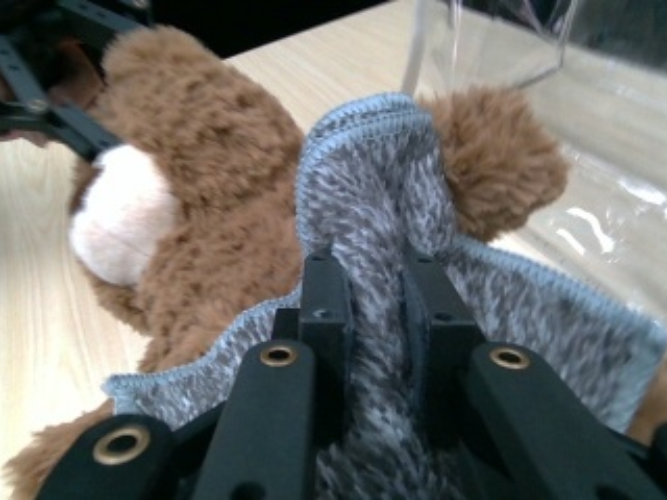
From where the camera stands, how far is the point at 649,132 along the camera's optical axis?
0.351 meters

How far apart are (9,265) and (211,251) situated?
26.1 cm

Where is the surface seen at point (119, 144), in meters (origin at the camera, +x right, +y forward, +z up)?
(-0.093, 0.194, 0.046)

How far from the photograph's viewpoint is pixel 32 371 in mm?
268

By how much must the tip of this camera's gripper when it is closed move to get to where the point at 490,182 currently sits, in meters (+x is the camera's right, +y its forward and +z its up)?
(0.041, 0.025, 0.027)

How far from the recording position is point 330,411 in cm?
7.6

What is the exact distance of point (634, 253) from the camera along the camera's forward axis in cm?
27.3

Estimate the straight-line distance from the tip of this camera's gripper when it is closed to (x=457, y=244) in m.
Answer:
0.028

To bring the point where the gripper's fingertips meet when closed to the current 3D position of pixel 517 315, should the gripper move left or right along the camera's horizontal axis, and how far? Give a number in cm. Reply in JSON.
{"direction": "right", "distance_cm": 3.7}

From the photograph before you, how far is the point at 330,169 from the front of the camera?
10.6 centimetres

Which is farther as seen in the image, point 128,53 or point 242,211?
point 128,53

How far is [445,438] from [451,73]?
448 millimetres

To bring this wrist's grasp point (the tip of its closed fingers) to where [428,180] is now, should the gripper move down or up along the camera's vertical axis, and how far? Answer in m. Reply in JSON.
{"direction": "up", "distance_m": 0.024}

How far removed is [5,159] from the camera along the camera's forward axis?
459 millimetres

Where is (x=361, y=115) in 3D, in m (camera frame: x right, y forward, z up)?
(0.007, 0.111, 0.033)

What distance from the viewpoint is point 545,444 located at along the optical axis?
0.052 m

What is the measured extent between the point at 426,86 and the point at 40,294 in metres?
0.380

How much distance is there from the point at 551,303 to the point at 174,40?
0.195m

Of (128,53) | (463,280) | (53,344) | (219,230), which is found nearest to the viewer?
(463,280)

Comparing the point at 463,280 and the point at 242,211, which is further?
the point at 242,211

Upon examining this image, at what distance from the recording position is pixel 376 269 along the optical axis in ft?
0.315

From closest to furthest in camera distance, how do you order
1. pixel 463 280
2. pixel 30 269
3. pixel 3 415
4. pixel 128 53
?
pixel 463 280 → pixel 128 53 → pixel 3 415 → pixel 30 269

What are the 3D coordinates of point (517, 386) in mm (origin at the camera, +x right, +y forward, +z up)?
(25, 61, -18)

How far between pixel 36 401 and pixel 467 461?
27.0 centimetres

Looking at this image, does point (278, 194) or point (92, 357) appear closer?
point (278, 194)

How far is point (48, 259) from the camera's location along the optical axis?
0.340m
